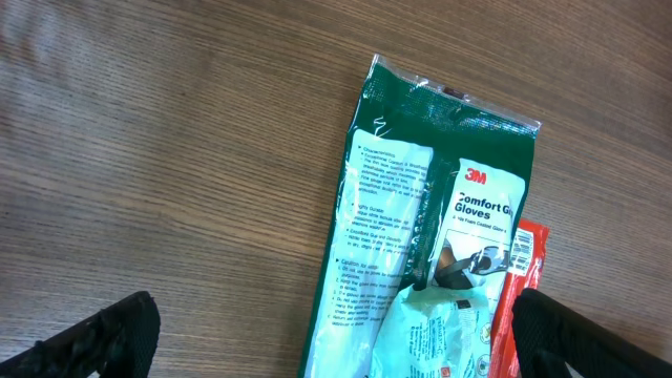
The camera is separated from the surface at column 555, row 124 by 25 cm.
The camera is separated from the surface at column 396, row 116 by 21 cm.
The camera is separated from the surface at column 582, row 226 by 26 cm.
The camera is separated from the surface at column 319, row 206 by 21 cm.
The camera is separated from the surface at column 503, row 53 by 24 cm.
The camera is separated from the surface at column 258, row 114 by 20 cm.
